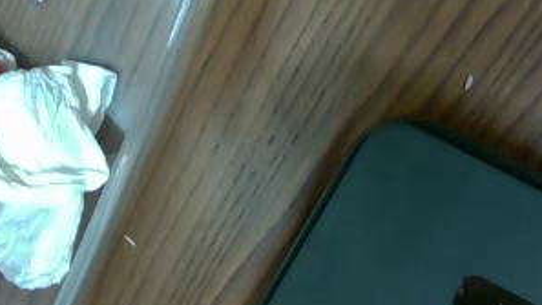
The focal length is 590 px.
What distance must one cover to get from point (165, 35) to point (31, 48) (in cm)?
6.8

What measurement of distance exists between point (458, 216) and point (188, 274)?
4.89 inches

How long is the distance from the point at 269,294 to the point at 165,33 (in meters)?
0.13

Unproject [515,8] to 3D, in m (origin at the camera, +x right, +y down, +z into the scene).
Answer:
(0.097, -0.059, 0.254)

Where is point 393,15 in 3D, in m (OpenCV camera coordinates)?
(0.051, -0.058, 0.258)

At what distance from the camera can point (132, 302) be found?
30.0 centimetres

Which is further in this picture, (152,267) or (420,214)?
(152,267)

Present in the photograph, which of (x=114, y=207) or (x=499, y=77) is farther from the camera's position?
(x=114, y=207)

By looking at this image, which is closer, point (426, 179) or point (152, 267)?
point (426, 179)

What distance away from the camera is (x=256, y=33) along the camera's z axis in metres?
0.26

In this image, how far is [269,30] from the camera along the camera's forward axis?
0.863 feet

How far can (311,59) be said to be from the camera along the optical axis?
265mm

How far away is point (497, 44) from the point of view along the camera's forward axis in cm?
25.8

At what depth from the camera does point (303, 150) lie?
0.28m

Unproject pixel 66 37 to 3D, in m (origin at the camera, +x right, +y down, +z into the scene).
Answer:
(-0.098, -0.055, 0.270)

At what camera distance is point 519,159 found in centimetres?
26.8

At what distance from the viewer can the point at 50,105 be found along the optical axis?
0.809 feet

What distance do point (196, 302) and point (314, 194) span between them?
0.08 metres

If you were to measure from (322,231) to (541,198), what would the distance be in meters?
0.09

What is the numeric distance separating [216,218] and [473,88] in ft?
0.41

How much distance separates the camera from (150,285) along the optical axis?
0.30 meters

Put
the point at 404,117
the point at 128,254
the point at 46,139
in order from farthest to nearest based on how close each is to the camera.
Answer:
the point at 128,254 → the point at 404,117 → the point at 46,139

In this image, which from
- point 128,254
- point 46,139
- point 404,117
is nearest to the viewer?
point 46,139
